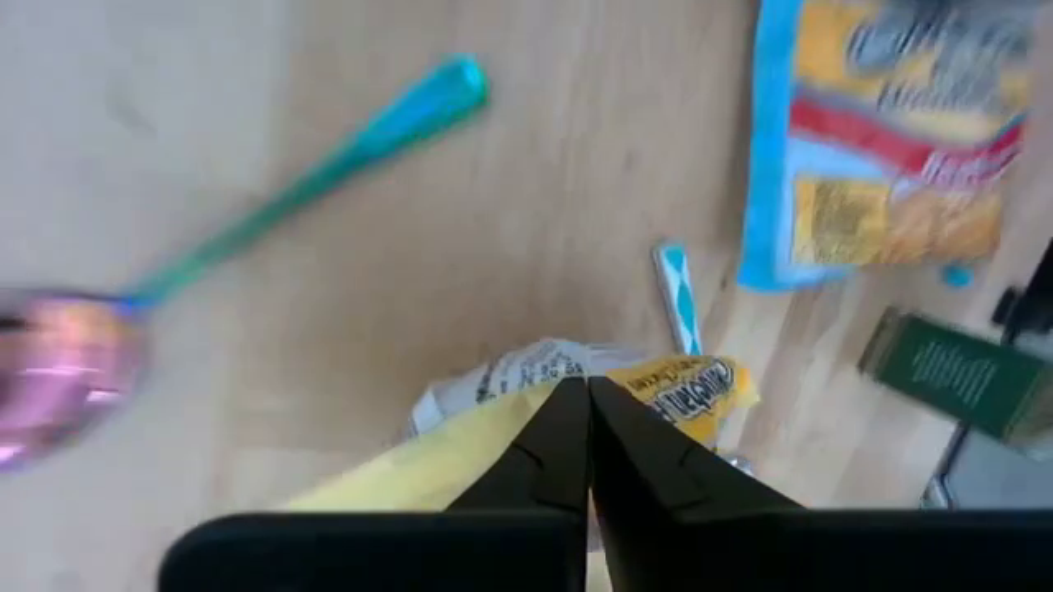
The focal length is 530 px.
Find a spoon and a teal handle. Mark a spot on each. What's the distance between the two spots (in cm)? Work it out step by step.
Spoon: pixel (71, 331), depth ≈ 16.6 cm
Teal handle: pixel (445, 99), depth ≈ 18.1 cm
Offset across the image ≈ 14.0 cm
Depth offset = 18.1 − 16.6 = 1.5 cm
Total distance = √(offset across the image² + depth offset²) = √(14.0² + 1.5²) = 14.1 cm
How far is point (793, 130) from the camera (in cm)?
20.5
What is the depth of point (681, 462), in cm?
6.8
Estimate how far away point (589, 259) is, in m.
0.223
